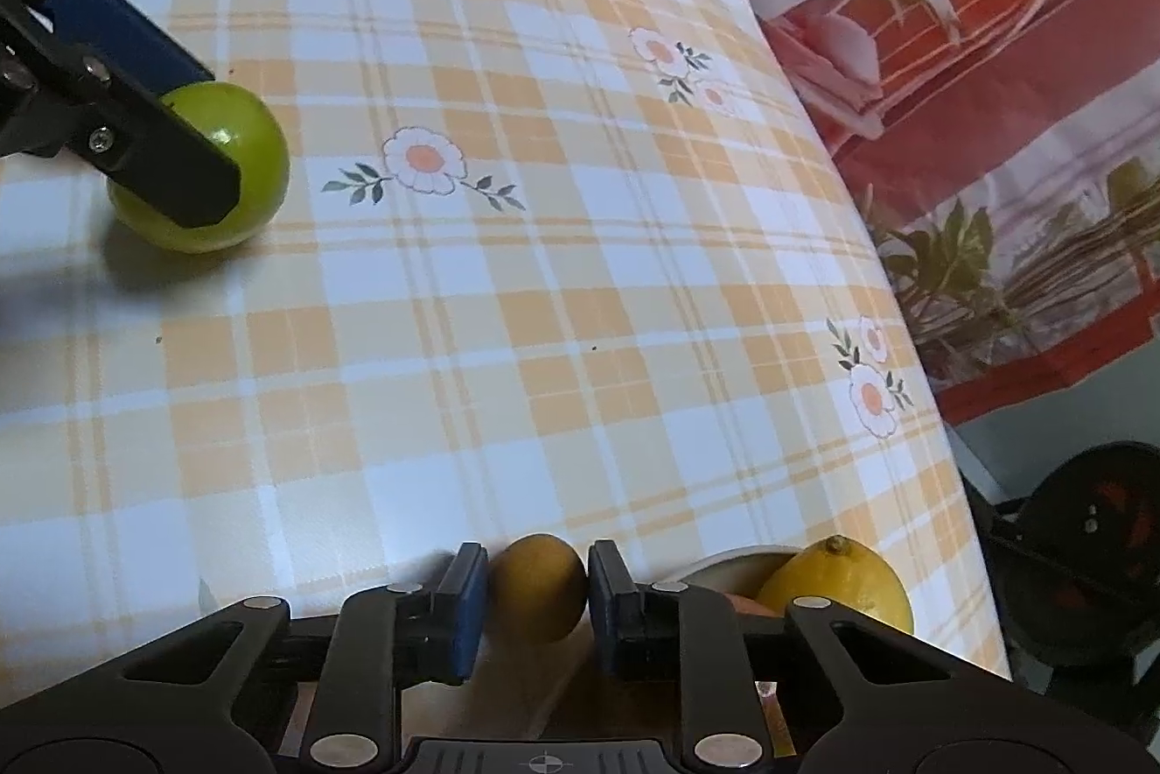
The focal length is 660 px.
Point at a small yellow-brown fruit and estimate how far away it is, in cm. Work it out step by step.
Location: (535, 579)
Edges: (538, 534), (538, 643)
Span in the image = 643 - 534 = 109 px
Actual span: about 2.4 cm
Depth = focal length * actual span / span in the image = 660 * 2.4 / 109 = 14.5 cm
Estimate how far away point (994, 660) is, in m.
0.28
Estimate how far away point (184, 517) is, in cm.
14.2
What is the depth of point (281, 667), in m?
0.08
